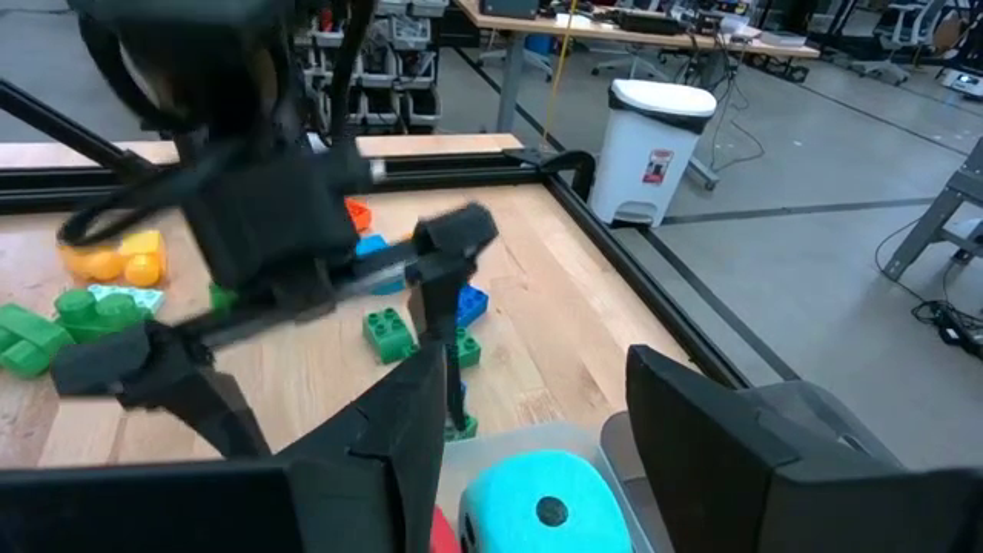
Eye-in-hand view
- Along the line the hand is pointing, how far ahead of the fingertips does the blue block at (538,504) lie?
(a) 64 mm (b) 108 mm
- b
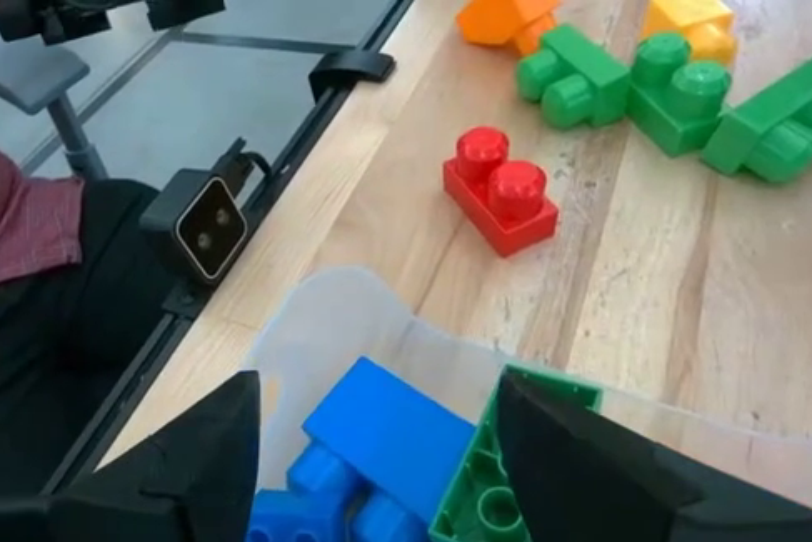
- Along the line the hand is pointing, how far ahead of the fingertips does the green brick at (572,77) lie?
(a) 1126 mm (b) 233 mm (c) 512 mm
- b
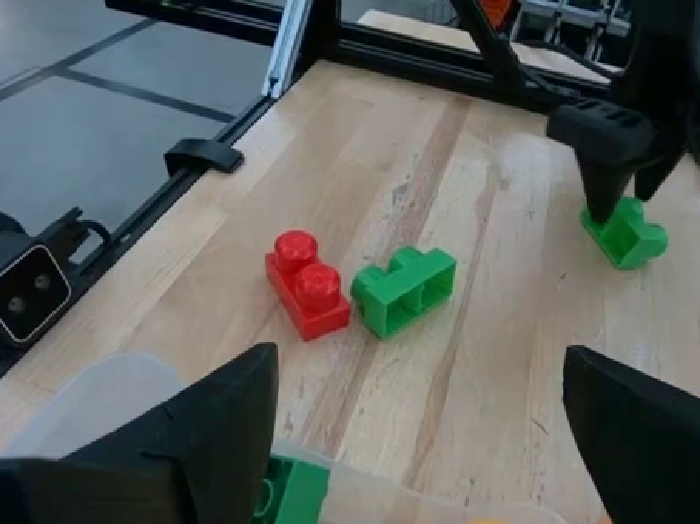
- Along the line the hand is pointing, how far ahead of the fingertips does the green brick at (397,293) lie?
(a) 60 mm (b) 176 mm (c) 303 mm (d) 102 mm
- b
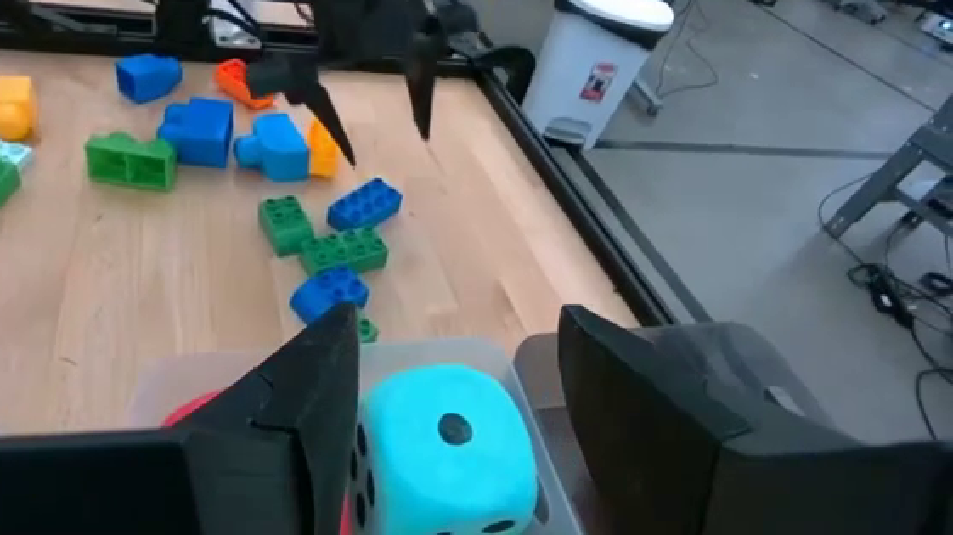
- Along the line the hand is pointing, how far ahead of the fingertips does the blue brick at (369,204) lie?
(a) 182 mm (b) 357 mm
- b
